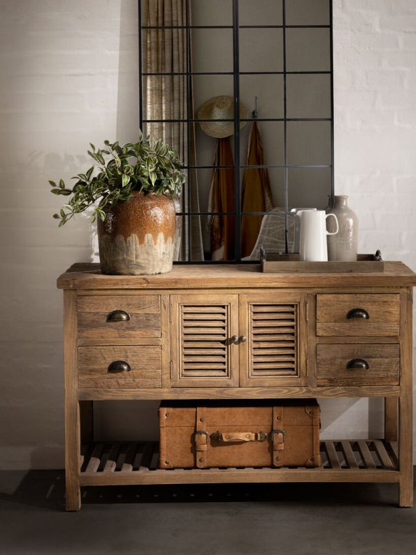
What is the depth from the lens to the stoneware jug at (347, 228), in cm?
323.2
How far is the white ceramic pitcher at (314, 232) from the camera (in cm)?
319.7
